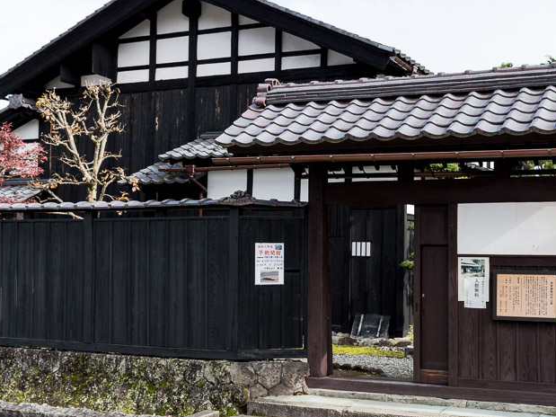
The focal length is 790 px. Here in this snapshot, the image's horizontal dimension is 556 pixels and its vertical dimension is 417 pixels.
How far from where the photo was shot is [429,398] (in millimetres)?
9683

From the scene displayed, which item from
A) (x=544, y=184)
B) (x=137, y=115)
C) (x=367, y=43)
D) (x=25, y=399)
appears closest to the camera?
(x=544, y=184)

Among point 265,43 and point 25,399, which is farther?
point 265,43

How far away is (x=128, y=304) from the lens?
36.1 ft

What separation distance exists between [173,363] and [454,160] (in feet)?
14.8

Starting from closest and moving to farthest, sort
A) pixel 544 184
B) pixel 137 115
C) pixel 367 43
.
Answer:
pixel 544 184
pixel 367 43
pixel 137 115

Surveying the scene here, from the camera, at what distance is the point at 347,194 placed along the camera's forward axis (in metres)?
10.4

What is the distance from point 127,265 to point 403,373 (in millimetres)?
4675

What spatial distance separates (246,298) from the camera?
10.3m

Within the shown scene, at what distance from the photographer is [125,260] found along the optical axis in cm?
1109

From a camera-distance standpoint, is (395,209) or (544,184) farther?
(395,209)

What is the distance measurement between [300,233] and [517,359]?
10.6 ft

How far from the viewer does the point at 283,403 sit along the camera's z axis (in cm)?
990

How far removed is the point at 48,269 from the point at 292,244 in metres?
3.71

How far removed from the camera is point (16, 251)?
12014 millimetres

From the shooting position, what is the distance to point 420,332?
34.0 feet

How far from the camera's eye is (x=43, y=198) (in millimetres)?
21449

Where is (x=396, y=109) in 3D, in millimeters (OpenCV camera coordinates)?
(1541, -1289, 10126)

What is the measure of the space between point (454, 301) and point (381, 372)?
2.99 metres

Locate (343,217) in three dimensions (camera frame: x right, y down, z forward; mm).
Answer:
(1496, 193, 17904)

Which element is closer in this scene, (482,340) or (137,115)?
(482,340)

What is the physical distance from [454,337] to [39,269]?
6.09 m

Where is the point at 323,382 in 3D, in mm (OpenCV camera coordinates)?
(606, 2280, 10427)
